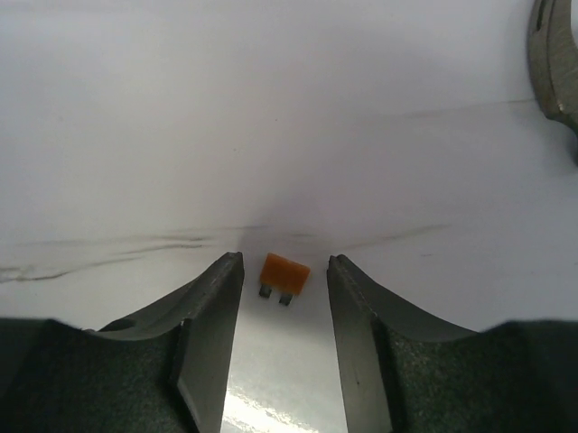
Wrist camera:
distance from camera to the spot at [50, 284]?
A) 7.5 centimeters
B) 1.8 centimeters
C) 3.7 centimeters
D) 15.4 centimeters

D)

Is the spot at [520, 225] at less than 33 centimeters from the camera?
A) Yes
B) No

A)

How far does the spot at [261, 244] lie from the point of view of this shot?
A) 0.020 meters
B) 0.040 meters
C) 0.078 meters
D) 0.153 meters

D)

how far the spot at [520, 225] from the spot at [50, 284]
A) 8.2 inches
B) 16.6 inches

A)

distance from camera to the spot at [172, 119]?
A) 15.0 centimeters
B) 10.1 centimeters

A)

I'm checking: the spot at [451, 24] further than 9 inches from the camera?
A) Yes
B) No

B)

